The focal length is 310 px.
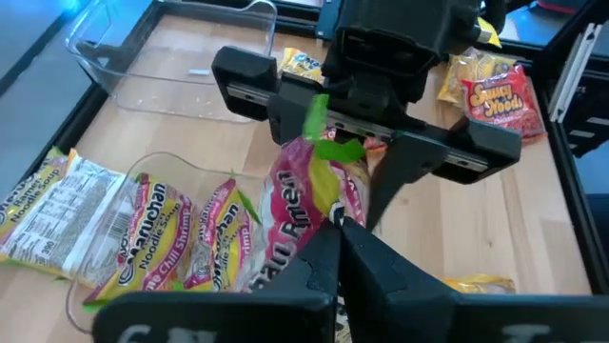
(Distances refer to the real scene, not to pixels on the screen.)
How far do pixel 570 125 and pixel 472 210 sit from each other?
416 millimetres

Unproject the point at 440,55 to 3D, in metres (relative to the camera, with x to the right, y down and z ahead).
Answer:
(0.063, -0.057, 0.146)

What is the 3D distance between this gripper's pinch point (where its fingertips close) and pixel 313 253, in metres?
0.04

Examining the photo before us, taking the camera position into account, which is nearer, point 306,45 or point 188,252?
point 188,252

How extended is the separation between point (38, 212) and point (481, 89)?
1.895ft

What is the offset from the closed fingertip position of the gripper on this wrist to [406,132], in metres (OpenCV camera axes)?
(0.049, -0.044, 0.073)

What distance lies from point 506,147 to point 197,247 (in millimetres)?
266

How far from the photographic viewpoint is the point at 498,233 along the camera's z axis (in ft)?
1.37

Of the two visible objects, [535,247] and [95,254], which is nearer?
[95,254]

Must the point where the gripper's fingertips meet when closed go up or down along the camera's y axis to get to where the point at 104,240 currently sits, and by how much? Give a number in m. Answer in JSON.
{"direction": "down", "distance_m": 0.052}

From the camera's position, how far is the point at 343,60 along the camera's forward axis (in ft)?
0.59

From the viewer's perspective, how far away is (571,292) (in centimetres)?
38.6

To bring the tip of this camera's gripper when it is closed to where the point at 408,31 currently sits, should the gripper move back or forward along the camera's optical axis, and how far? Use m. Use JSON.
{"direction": "forward", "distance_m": 0.032}

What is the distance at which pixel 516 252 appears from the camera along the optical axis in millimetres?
407

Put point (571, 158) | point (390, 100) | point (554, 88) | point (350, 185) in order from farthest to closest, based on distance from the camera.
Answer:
1. point (554, 88)
2. point (571, 158)
3. point (390, 100)
4. point (350, 185)

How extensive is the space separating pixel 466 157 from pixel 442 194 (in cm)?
26.9

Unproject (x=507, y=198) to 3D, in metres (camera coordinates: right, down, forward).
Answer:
(0.291, 0.035, 0.443)

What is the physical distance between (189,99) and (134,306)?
0.50 m

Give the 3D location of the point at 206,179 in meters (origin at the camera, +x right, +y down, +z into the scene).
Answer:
(-0.138, 0.007, 0.424)

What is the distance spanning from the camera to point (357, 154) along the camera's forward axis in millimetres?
129

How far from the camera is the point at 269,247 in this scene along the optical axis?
12.0 cm

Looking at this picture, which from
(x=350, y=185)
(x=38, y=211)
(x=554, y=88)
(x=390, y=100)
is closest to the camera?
(x=350, y=185)

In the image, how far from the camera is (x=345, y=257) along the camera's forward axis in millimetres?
87

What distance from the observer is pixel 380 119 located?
0.637ft

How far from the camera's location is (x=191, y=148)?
447 mm

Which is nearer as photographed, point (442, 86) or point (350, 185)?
point (350, 185)

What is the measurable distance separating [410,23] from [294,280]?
0.13m
